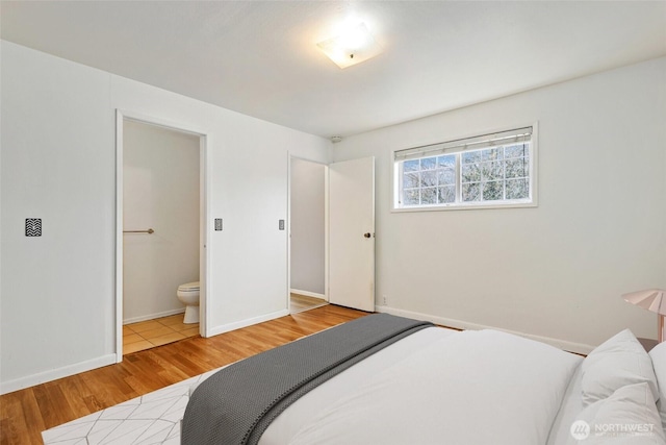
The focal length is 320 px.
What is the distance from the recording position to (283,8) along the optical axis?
6.22 feet

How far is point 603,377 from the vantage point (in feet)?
3.44

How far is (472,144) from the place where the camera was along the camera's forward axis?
3463 millimetres

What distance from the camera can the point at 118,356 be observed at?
268 centimetres

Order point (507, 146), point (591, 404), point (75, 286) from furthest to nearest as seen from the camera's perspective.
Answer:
point (507, 146)
point (75, 286)
point (591, 404)

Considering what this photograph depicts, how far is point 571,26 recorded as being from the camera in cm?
206

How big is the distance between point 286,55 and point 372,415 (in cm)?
238

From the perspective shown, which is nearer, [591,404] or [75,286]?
[591,404]

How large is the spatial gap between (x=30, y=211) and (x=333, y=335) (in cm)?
235

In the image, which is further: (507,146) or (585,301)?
(507,146)

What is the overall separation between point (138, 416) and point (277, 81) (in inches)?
106

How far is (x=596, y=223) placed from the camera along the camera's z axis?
2736mm

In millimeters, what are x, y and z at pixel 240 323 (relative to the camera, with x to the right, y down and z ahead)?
(-1038, 1138, 3592)

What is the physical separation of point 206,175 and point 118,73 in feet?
3.65

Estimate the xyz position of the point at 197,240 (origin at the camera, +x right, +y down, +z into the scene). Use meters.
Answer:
(-1.89, 0.25, 4.43)

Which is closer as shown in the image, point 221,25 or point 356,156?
point 221,25

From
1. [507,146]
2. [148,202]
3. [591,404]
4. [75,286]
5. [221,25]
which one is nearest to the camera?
[591,404]

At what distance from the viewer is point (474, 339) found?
1.59 meters

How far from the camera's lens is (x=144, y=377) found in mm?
2430

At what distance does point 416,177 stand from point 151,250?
3.45m

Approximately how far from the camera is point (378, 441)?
0.87 metres

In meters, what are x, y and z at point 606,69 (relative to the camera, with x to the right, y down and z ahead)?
(2.28, -1.28, 2.66)

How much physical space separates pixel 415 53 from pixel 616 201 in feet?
6.80
